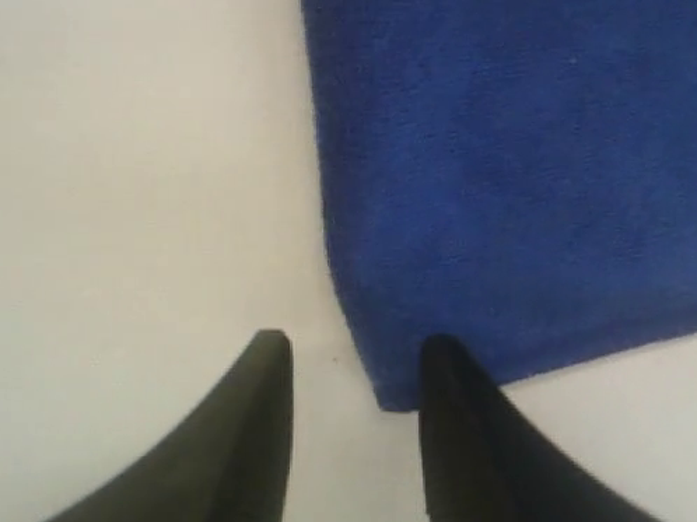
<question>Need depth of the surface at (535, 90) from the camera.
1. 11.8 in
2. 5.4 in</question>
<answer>2</answer>
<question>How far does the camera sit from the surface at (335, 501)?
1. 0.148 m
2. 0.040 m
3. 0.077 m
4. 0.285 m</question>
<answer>1</answer>
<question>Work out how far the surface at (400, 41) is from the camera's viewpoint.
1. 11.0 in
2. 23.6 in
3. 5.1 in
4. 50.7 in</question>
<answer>3</answer>
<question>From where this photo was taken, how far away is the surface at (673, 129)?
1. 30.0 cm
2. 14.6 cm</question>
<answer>2</answer>
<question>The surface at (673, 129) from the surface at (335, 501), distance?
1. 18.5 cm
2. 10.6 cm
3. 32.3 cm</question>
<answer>2</answer>
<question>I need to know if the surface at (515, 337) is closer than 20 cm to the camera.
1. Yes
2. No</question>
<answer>1</answer>
